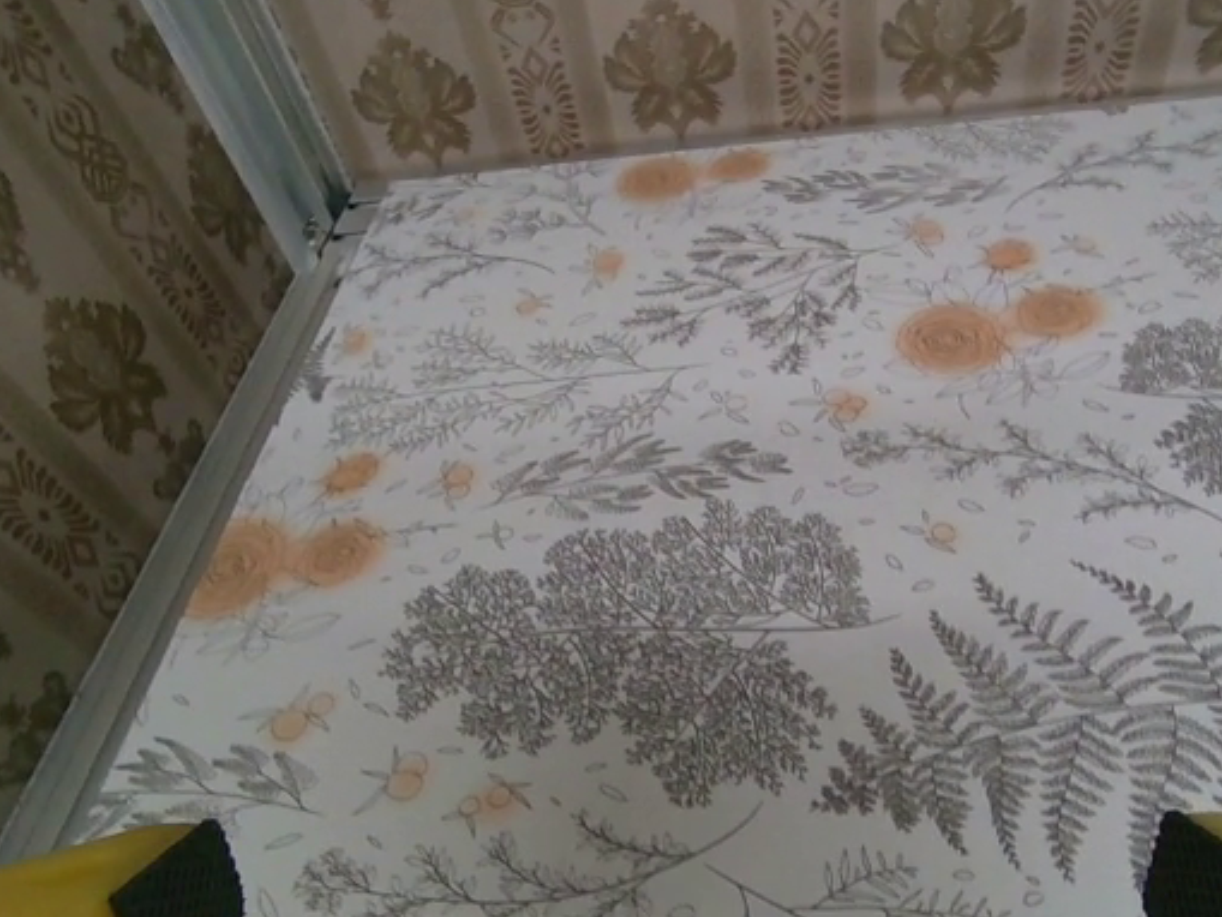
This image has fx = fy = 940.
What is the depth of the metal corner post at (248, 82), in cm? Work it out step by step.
Actual size ≈ 5.2 cm
Endpoints: (203, 108), (288, 60)
Size in the image = √((288 - 203)² + (108 - 60)²) = 98 px
Distance = focal length × actual size / size in the image = 940 × 5.2 / 98 = 49.9 cm
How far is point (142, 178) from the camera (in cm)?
43.7
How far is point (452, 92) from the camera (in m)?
0.507
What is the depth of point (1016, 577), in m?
0.287
